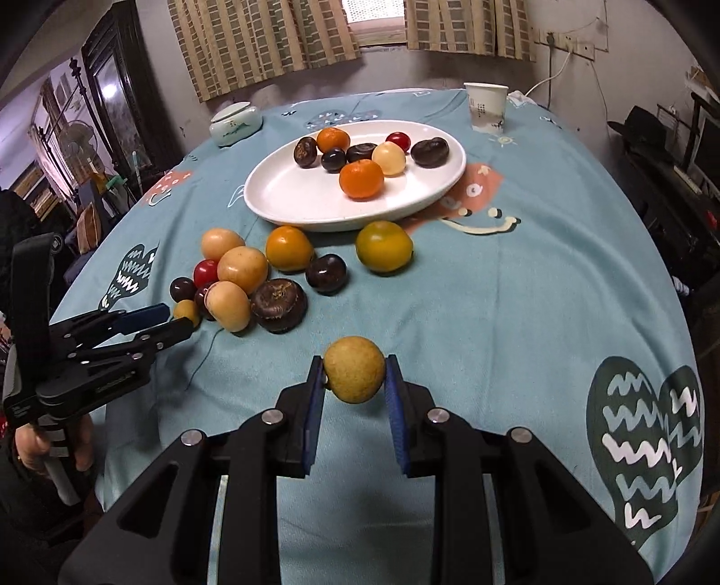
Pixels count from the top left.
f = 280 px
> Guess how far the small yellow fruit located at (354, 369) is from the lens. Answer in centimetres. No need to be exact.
~11 cm
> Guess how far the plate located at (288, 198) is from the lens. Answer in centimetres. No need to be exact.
~30 cm
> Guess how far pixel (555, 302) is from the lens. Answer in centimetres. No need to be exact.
~16 cm
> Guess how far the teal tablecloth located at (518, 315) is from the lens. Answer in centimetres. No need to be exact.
~17 cm
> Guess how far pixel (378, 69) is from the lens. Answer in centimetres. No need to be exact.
~86 cm
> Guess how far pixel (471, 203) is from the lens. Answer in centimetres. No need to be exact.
~25 cm
